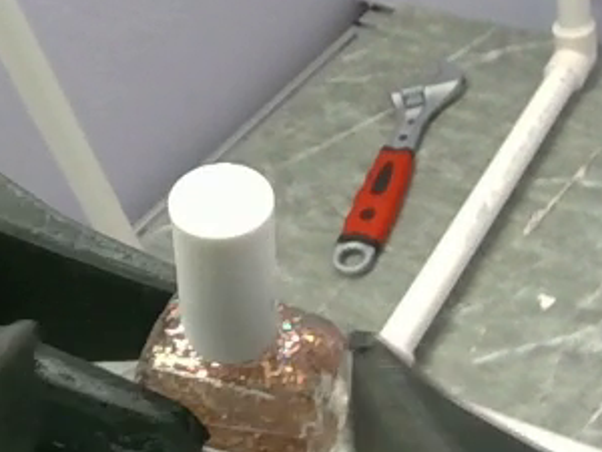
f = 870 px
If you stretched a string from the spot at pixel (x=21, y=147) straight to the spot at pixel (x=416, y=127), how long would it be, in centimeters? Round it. 34 cm
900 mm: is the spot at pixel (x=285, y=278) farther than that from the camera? no
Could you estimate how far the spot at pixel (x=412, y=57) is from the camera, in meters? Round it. 0.85 m
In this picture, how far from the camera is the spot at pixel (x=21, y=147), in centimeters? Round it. 71 cm
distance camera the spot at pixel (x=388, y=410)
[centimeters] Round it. 11 cm
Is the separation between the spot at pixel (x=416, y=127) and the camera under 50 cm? no
